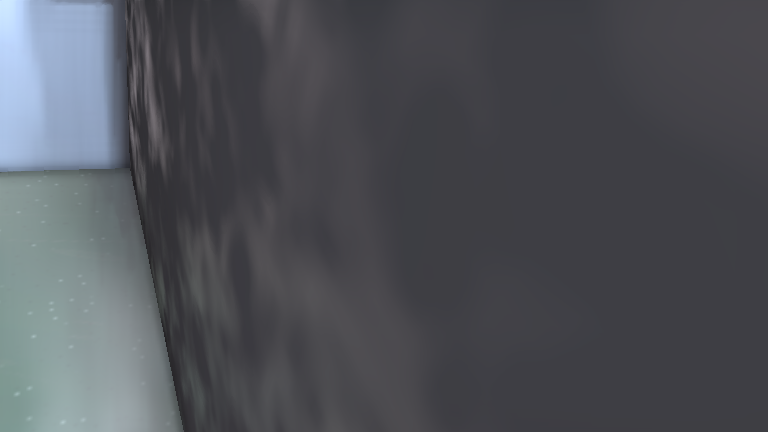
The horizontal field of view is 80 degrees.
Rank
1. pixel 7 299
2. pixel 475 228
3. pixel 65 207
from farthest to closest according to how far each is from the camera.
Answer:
pixel 65 207
pixel 7 299
pixel 475 228

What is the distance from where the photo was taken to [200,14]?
7.25 inches

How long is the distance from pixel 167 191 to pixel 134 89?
0.17 metres

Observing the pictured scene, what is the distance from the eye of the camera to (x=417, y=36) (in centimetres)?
7.0

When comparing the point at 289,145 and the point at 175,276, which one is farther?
the point at 175,276

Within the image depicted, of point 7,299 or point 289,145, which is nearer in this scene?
point 289,145

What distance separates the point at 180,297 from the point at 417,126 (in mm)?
267

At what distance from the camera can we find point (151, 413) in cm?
33.9

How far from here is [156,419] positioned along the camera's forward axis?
0.34m

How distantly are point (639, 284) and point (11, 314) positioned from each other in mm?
454

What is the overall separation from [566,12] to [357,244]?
0.186 ft

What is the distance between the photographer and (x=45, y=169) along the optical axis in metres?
0.48

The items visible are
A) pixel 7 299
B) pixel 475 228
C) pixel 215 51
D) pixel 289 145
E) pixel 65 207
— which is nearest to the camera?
pixel 475 228

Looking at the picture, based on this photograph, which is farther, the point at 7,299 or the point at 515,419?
the point at 7,299

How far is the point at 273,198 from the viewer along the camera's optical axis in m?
0.13

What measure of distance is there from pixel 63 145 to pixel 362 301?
0.51 metres

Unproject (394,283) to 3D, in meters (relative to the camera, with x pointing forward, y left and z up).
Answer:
(0.082, -0.002, -0.012)

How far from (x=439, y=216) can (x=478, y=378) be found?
0.079 ft

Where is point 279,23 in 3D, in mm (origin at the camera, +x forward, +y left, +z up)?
(116, 26, 48)

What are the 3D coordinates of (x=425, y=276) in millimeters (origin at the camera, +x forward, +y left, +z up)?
(74, -7, -10)

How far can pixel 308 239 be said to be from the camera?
0.11 meters

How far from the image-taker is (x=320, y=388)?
0.376 feet

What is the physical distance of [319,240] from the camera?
0.352 ft
